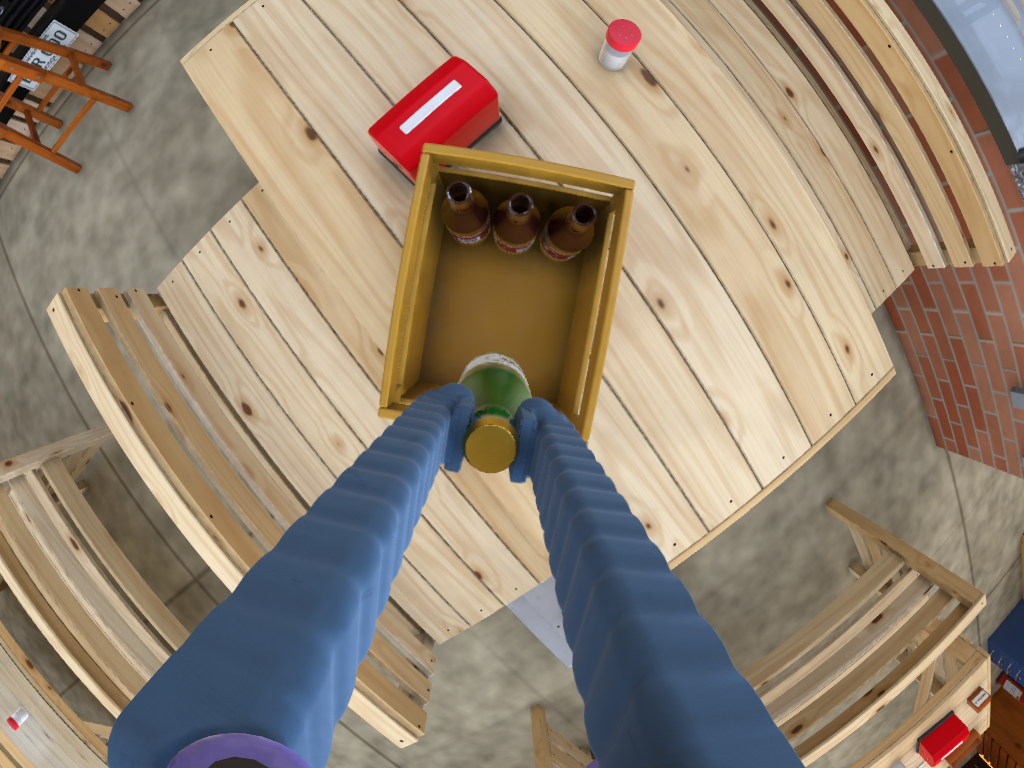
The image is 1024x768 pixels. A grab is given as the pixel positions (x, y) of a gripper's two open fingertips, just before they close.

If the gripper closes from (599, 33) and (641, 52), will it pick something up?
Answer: Yes

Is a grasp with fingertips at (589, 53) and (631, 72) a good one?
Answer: No

